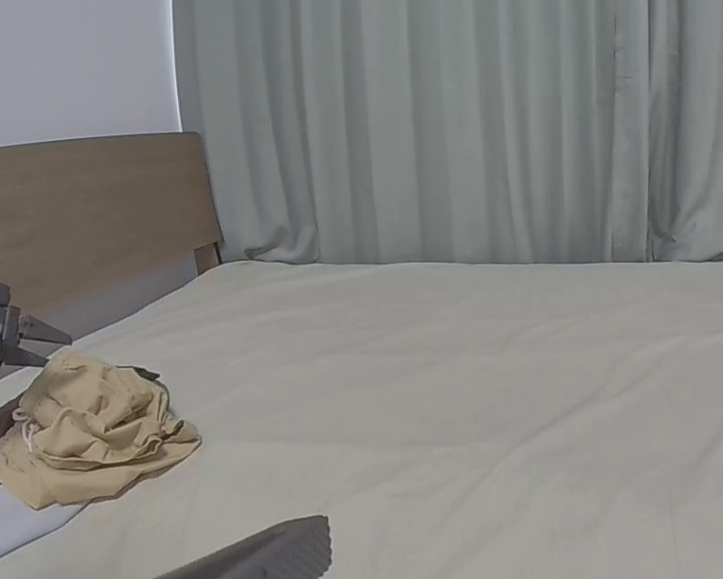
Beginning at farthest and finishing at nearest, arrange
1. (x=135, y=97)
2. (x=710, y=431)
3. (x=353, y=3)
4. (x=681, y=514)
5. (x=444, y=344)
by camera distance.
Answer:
(x=135, y=97), (x=353, y=3), (x=444, y=344), (x=710, y=431), (x=681, y=514)

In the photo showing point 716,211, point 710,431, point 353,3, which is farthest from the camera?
point 353,3

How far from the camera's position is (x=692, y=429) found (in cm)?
48.5

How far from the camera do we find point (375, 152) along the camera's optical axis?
149.1 centimetres

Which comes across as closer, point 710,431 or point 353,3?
point 710,431

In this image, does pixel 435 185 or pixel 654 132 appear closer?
pixel 654 132

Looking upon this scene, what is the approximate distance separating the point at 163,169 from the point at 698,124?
1667 millimetres

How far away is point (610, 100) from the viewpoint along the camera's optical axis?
116.4 centimetres

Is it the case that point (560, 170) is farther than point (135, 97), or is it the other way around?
point (135, 97)

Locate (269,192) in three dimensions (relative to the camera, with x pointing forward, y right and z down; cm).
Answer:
(167.5, -32.4, -32.6)

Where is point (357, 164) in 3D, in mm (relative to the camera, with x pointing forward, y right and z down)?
(1569, -25, -404)

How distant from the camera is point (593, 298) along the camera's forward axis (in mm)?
1007

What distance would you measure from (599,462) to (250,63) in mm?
1577

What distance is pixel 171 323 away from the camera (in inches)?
48.62

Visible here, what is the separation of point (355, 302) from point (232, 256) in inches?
28.08

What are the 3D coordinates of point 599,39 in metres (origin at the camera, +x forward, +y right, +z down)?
(1.133, 0.630, -0.735)

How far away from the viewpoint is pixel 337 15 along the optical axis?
1429 millimetres

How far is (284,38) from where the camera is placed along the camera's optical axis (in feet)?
4.970

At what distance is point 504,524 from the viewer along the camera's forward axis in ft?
1.430

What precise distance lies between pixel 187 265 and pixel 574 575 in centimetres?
163.6

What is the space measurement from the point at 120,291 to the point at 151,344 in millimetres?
433

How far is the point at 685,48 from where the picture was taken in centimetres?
101.7

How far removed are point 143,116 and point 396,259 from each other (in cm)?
98.3
